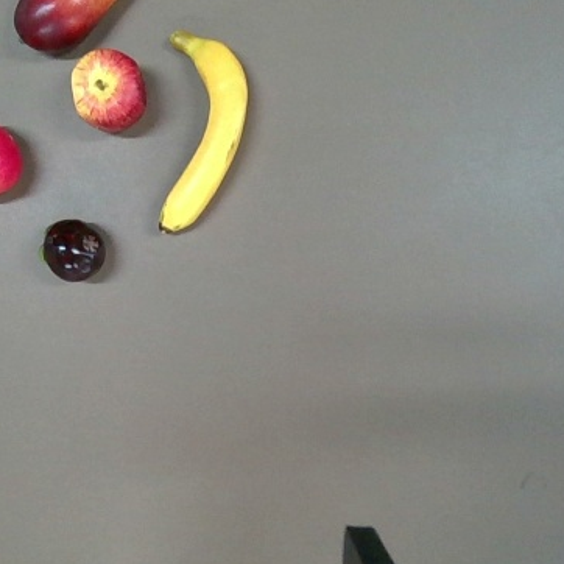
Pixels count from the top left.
The red-and-yellow apple seen at (106, 80) measures 0.066 m across.
In reality, the dark plum seen at (70, 245) is 0.059 m wide.
